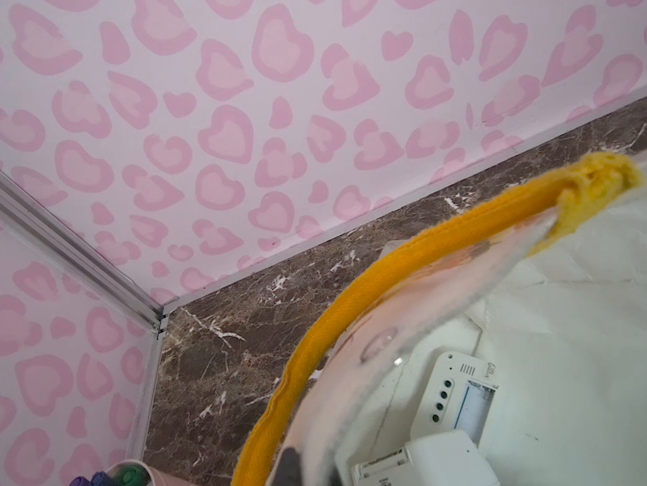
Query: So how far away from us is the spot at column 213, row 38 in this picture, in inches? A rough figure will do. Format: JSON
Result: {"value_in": 16}
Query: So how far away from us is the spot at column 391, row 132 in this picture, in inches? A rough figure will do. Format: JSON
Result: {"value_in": 20}
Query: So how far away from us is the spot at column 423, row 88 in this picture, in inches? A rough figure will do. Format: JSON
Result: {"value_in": 18}
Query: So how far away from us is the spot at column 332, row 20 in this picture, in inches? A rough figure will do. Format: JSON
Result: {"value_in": 16}
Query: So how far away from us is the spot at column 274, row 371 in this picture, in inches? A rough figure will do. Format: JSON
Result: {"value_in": 17}
